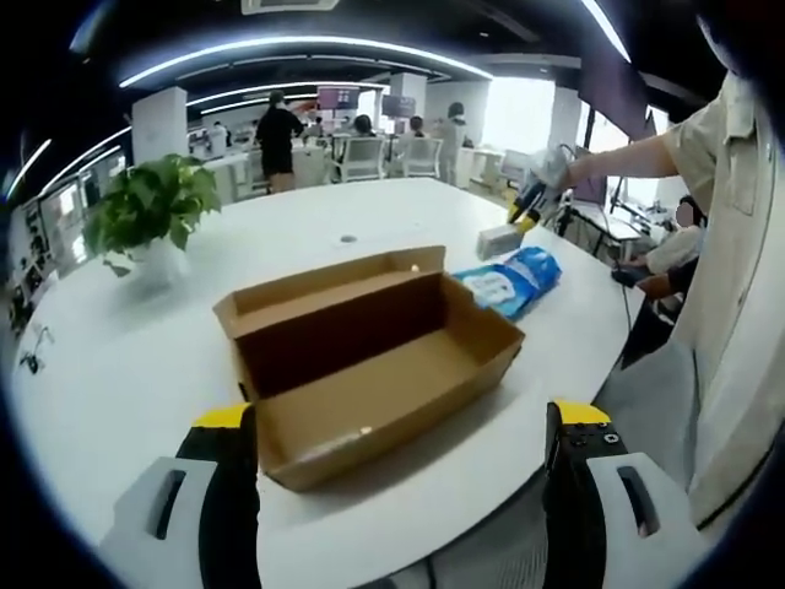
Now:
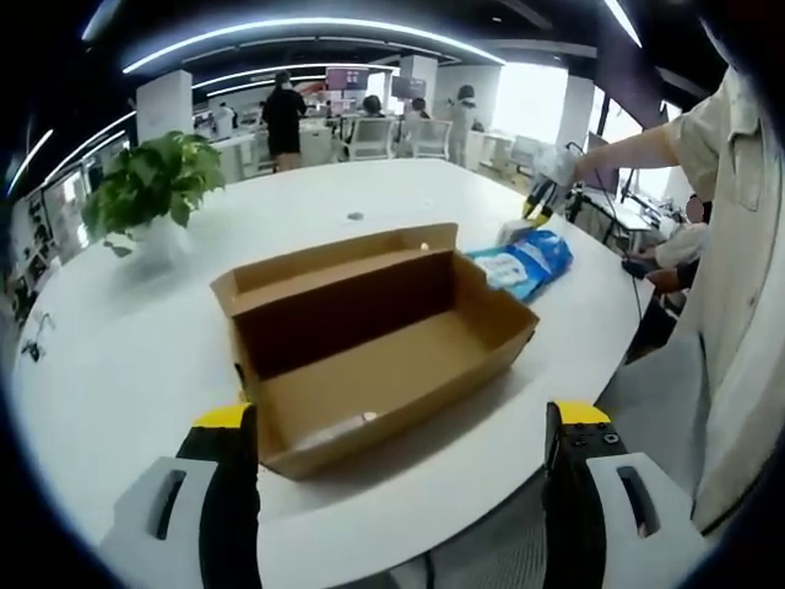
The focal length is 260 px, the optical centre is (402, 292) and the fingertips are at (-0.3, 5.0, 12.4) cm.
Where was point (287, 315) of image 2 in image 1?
[287, 337]
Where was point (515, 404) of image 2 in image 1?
[504, 418]
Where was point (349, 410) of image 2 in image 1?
[347, 425]
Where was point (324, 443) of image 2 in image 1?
[323, 455]
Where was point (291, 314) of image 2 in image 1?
[290, 336]
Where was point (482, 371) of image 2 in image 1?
[472, 385]
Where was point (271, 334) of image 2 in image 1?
[272, 355]
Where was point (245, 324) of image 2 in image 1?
[247, 346]
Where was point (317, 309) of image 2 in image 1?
[314, 331]
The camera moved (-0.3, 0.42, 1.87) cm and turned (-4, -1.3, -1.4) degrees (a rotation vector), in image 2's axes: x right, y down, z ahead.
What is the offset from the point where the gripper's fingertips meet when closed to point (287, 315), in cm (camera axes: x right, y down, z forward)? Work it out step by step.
Match in image 1: (287, 337)
Lens distortion: small
Corrected for the turn = (287, 337) rotated by (4, 1.3, 1.4) degrees = (294, 315)
Disparity in x = 294 - 287 = 7 px, too small to triangulate
Depth by eye: about 25.9 cm
Right of the camera: about -12.3 cm
Down from the camera: about 2.5 cm
From the fingertips = (right, down, depth) - fingertips = (-12.3, 2.5, 25.9) - (-0.3, 5.0, 12.4) = (-12.0, -2.5, 13.5) cm
Is that point where the fingertips would close? no
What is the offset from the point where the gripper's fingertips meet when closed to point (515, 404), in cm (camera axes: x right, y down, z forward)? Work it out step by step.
Match in image 1: (504, 418)
Lens distortion: significant, but it mostly cancels in the depth
Corrected for the turn = (504, 418) rotated by (4, 1.3, 1.4) degrees = (505, 400)
Disparity in x = 505 - 515 = -10 px
Pixels from centre = 505 - 402 = 103 px
Depth = (focal length * move right - pixels from centre * move ahead) / disparity = (260 * (-0.3) - 103 * 1.87) / (-10) = (-78 - 192.61) / (-10) = -270.61 / (-10) = 27.1 cm
Right of the camera: about 13.7 cm
Down from the camera: about 13.5 cm
From the fingertips = (right, down, depth) - fingertips = (13.7, 13.5, 27.1) - (-0.3, 5.0, 12.4) = (14.0, 8.5, 14.7) cm
Is that point where the fingertips would close? no
